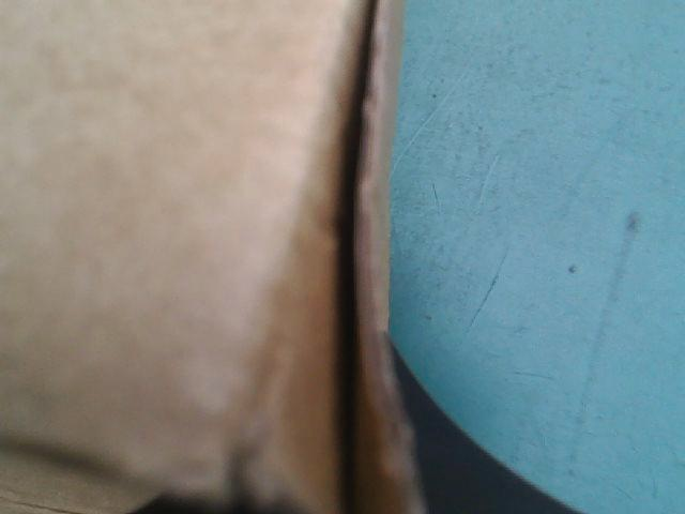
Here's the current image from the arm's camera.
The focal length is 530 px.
If I'm looking through this camera, how far away is pixel (550, 474), in millimetres? Digits only.
243
Need depth of pixel (675, 274) from the camera. Measure in millimetres. Digits only.
253
Judge whether pixel (613, 465) lies more than 400 mm away from the camera.
No.
Would you say pixel (457, 203) sits under 100 mm away from the camera?
No.
